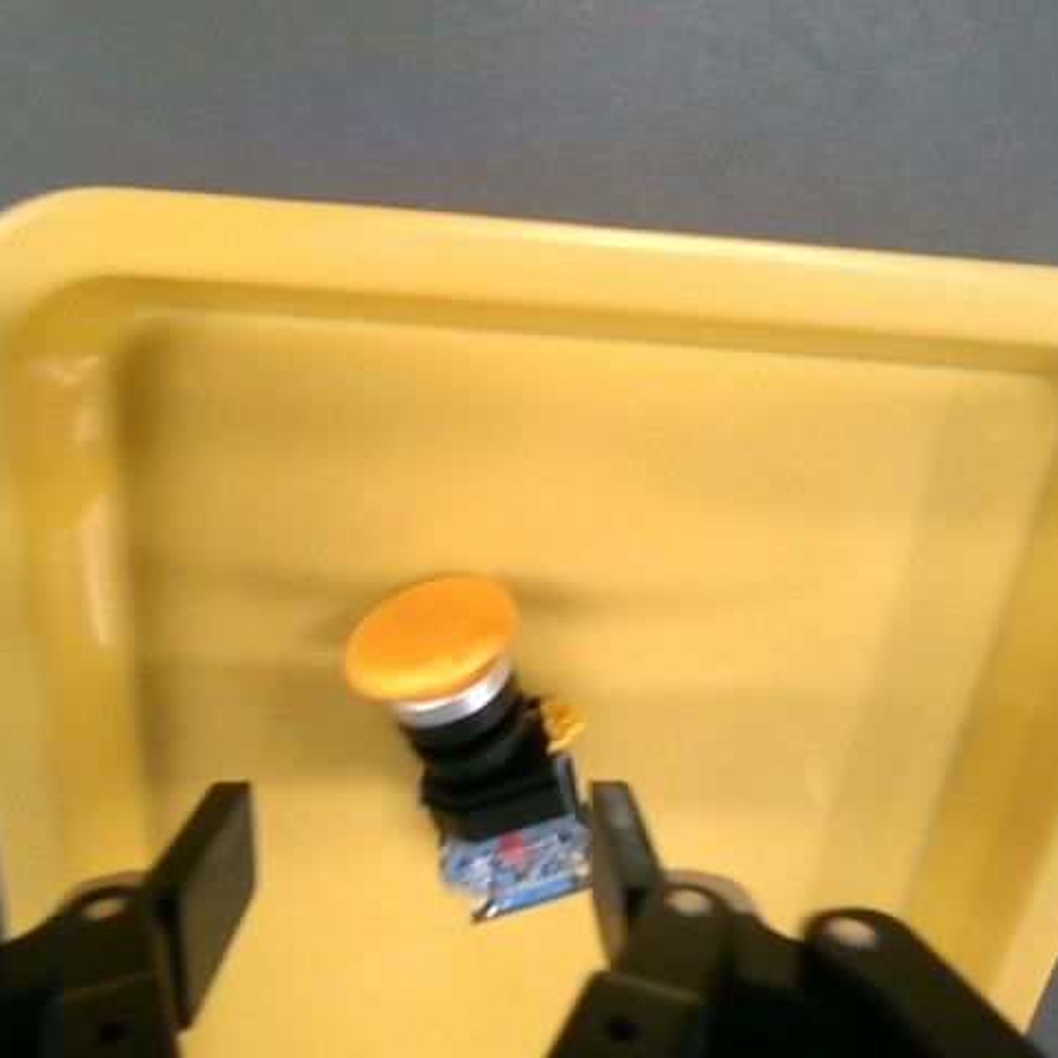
<question>The shallow yellow plastic tray @ [812, 508] would end up on which side, right or left, if the picture were turned through 180°?</question>
<answer>left</answer>
<question>If air were blown at the shallow yellow plastic tray @ [812, 508] from the photo's middle outward, which way would the shallow yellow plastic tray @ [812, 508] be pushed, left or right?</question>
<answer>right</answer>
